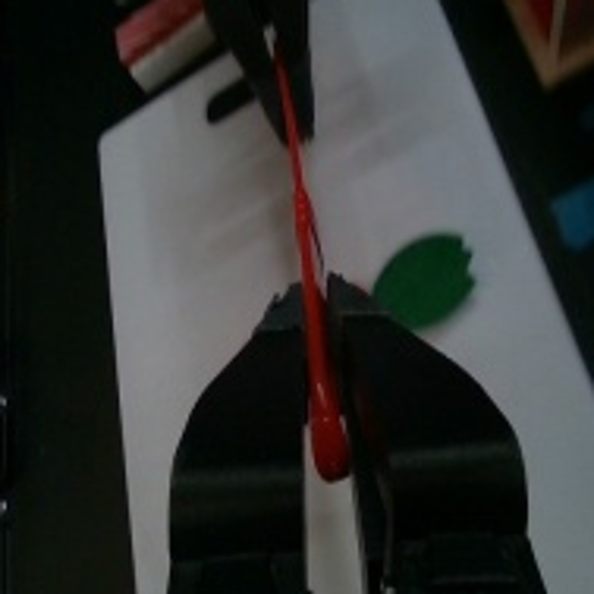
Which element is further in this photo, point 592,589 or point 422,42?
point 422,42

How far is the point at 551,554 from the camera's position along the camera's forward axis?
23.1cm

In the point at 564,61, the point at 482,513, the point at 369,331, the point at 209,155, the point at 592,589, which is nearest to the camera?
the point at 482,513

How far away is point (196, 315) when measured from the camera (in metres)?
0.328

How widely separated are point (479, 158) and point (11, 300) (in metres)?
0.355

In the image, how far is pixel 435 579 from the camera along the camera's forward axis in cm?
6.9

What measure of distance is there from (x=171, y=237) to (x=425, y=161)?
17.9 cm

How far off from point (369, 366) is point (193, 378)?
0.235 metres

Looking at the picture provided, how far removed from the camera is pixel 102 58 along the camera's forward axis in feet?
1.412

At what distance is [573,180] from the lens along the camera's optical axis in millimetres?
270

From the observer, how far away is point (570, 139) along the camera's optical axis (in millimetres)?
276

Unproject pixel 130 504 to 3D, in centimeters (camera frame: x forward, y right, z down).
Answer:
(30.8, -10.2, 9.5)

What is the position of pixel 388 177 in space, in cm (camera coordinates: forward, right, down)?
(30.7, 5.7, -5.6)

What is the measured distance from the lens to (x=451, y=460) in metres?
0.072

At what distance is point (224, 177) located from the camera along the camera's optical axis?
35.0cm

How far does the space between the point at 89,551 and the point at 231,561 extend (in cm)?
27.9

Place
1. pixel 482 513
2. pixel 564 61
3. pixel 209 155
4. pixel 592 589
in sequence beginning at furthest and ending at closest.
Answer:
pixel 209 155 → pixel 564 61 → pixel 592 589 → pixel 482 513

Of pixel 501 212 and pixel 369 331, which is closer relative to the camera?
pixel 369 331

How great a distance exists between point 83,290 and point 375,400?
32.9cm

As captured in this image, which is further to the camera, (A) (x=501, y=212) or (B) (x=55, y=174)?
(B) (x=55, y=174)

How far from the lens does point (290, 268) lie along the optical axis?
0.313m

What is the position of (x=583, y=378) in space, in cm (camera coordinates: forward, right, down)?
(24.4, 14.1, 3.0)

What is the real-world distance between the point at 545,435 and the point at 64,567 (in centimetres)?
28.5
